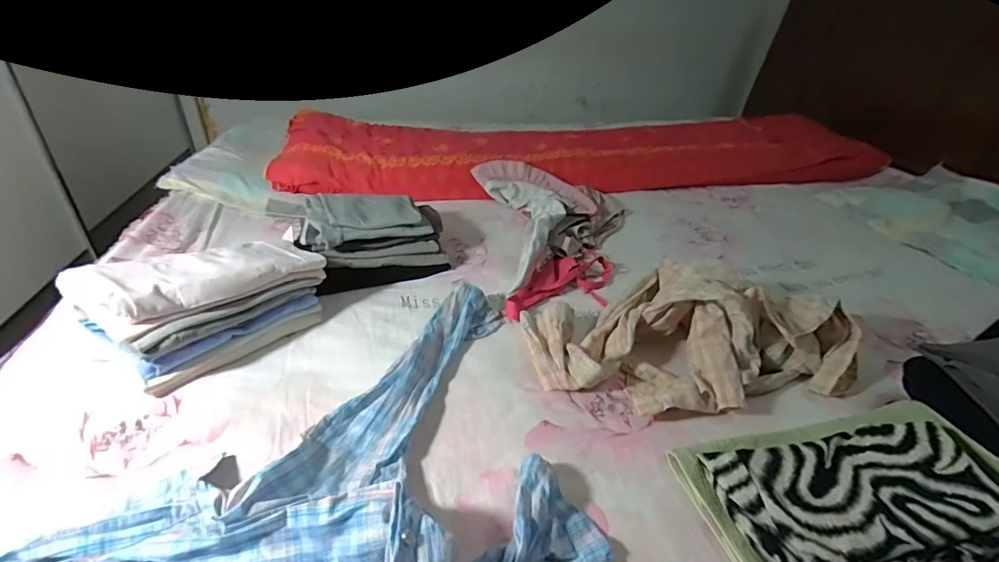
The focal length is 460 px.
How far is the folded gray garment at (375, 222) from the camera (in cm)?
83.7
